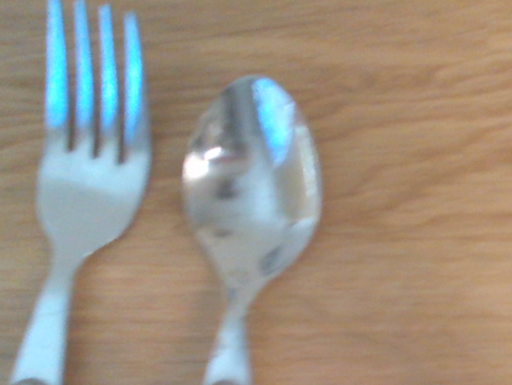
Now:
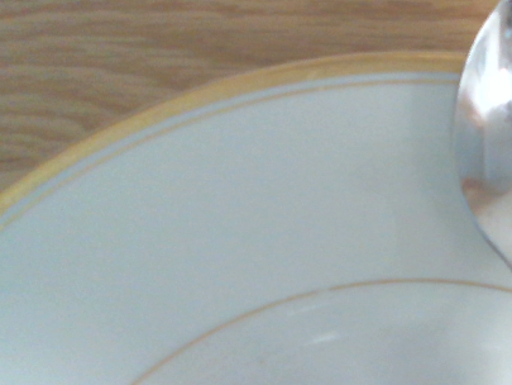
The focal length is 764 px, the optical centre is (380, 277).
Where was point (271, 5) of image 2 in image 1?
out of view
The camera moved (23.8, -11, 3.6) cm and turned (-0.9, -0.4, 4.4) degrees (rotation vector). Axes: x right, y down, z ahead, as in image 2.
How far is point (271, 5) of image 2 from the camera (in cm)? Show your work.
In image 1: out of view, so can't triangulate
Depth ≈ 17.5 cm
